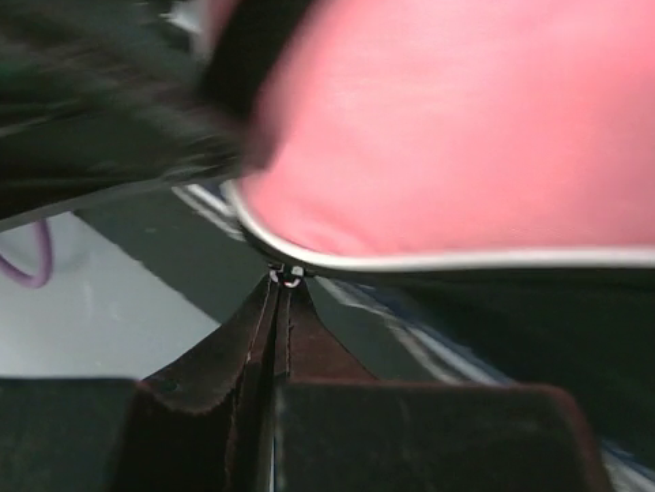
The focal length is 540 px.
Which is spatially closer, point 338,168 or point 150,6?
point 338,168

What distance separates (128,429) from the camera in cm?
3.3

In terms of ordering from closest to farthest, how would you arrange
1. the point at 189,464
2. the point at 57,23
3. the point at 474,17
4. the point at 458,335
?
the point at 189,464 < the point at 57,23 < the point at 474,17 < the point at 458,335

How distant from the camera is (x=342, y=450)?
0.102ft

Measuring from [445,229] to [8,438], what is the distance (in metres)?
0.106

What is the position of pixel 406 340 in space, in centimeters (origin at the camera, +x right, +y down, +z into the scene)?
(2.5, 3.0, 17.4)

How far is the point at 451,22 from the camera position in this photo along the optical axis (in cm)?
11.0

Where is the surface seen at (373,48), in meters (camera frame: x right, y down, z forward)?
(0.010, -0.044, 0.118)

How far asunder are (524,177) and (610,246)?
0.023 metres

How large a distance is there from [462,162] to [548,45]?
29 millimetres

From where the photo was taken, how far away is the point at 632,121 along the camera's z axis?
0.106 metres

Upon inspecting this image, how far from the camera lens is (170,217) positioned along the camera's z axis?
21.2 centimetres

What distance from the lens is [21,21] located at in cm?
8.3

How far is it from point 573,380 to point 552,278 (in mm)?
39

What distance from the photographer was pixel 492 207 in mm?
121

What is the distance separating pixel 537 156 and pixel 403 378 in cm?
9.3

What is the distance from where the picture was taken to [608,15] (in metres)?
0.100

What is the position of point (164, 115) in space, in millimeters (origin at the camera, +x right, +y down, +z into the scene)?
(-33, -27, 106)

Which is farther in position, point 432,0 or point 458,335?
point 458,335

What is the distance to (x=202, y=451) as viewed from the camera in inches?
1.88

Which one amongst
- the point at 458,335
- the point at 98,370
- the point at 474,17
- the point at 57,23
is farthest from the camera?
the point at 98,370

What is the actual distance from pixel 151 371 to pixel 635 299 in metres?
0.219
